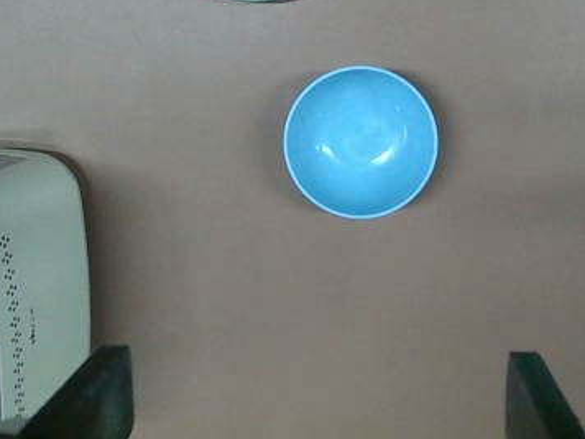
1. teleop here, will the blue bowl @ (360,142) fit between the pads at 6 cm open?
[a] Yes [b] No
[b] No
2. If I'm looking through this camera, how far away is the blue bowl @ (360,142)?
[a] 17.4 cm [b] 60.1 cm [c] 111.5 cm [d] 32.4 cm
[b] 60.1 cm
